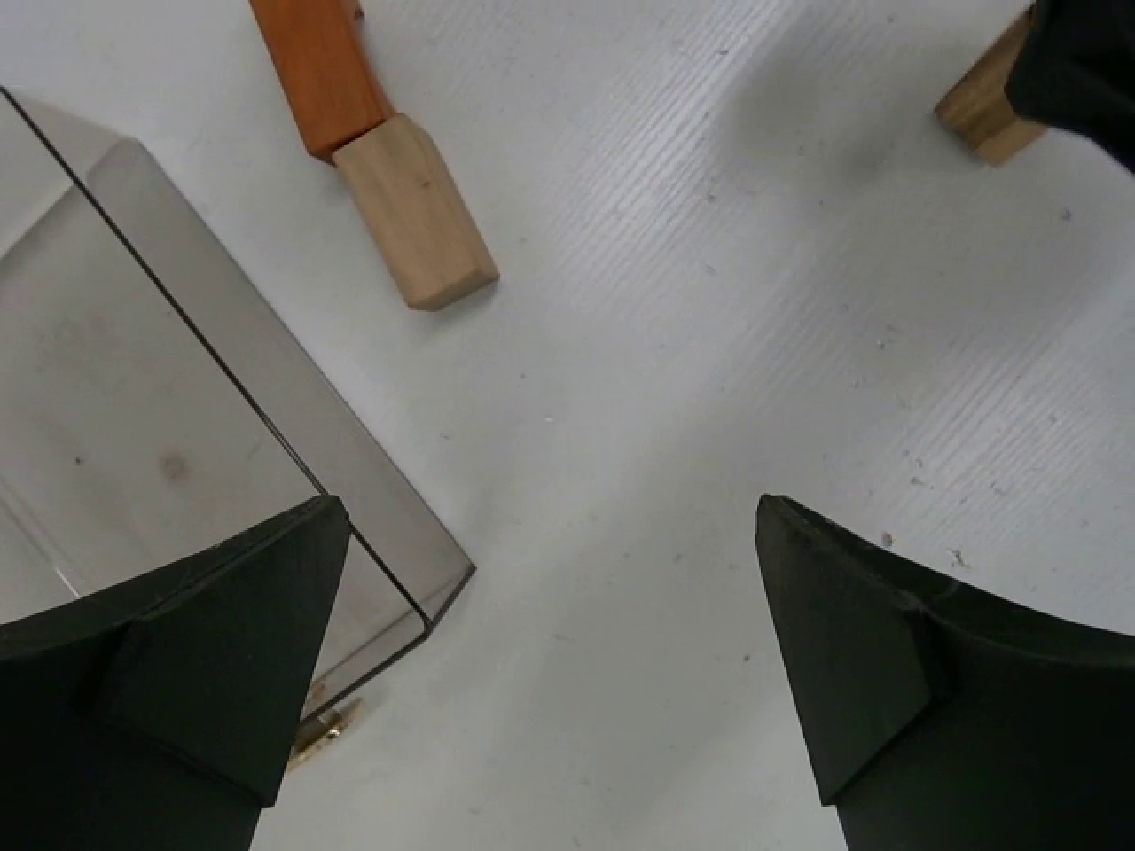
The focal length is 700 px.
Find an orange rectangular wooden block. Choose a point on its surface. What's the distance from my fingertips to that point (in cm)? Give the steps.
Where the fingertips would meet: at (545, 511), depth ≈ 14.9 cm
Orange rectangular wooden block: at (337, 98), depth ≈ 23.2 cm
Forward = object depth - fingertip depth = 23.2 - 14.9 = 8.3 cm
Right of the fingertips ≈ -7.3 cm
Down from the fingertips ≈ -13.0 cm
Distance = √(forward² + right² + down²) = √(8.3² + (-7.3)² + (-13.0)²) = 17.1 cm
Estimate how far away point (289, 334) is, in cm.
27.6
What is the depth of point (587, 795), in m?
0.291
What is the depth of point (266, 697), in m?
0.114
